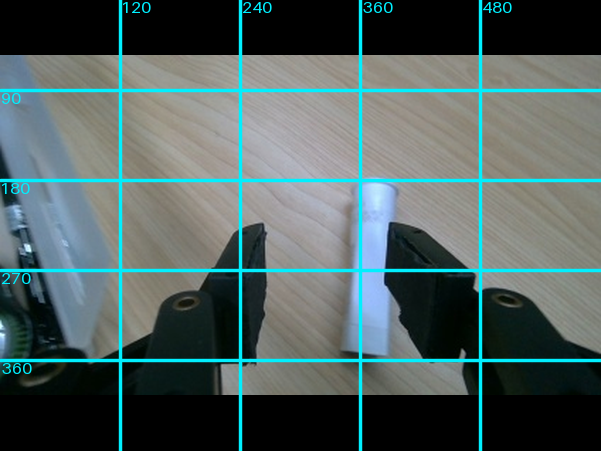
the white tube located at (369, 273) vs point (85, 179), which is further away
point (85, 179)
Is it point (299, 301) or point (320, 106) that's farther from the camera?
point (320, 106)
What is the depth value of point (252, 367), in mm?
149
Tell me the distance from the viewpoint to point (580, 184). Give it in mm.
198
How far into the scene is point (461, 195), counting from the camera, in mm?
192
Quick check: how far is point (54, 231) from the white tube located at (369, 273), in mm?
176
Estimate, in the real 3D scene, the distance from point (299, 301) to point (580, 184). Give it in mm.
197
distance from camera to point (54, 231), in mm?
174
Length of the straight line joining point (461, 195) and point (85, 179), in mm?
233
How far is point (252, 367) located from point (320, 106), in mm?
172
